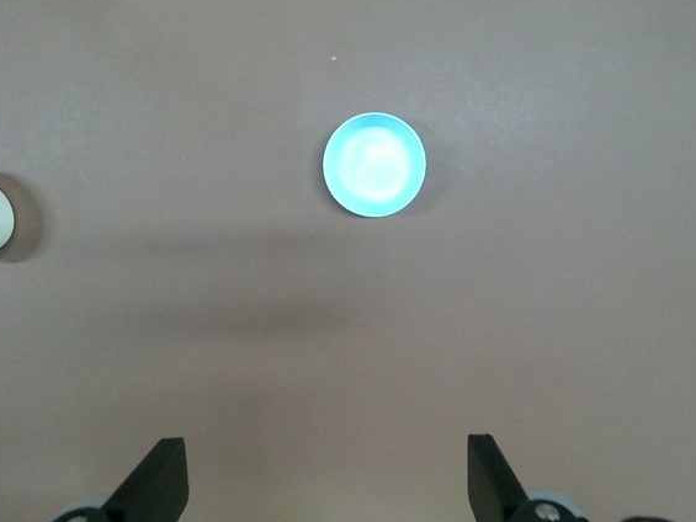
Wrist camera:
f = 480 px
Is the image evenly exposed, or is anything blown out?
Mostly fine, but the middle of the round blue item is overexposed.
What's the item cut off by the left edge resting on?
the plain grey-brown surface
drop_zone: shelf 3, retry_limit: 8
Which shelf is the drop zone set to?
shelf 3
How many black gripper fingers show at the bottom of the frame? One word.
Two
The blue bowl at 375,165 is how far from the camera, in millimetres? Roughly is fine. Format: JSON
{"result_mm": 594}
